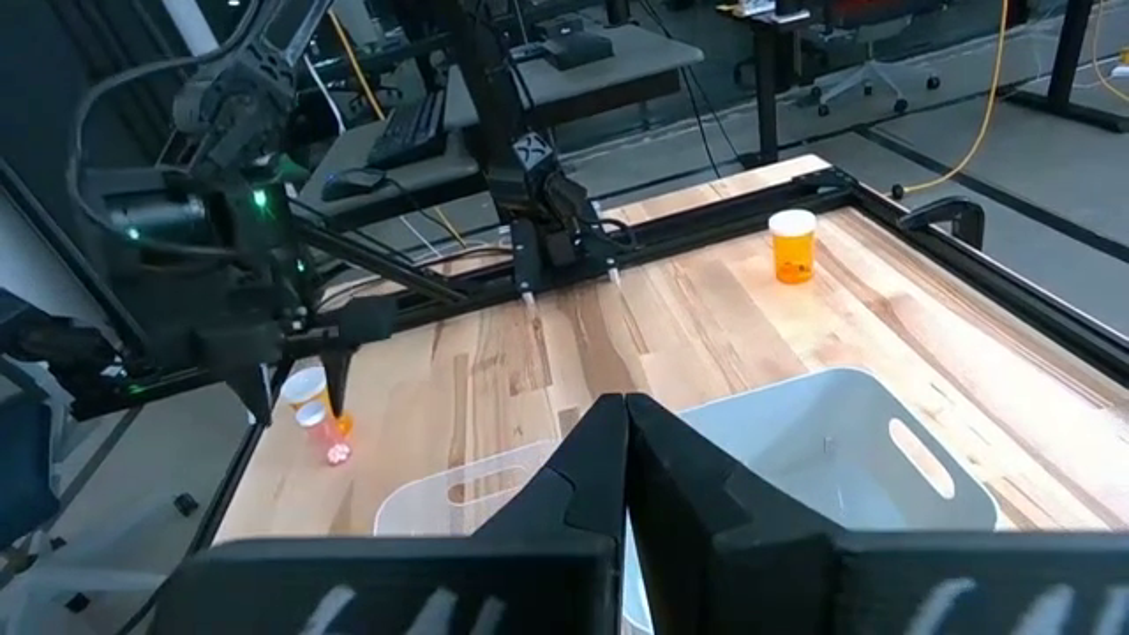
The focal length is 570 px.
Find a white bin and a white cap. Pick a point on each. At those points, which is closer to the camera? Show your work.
White bin: pixel (801, 429), depth ~ 39.6 cm
White cap: pixel (794, 221), depth ~ 58.7 cm
Comparison: 39.6 < 58.7
Closer to the camera: white bin
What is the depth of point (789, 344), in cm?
52.8
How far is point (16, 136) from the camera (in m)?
1.783
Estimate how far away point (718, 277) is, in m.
0.647
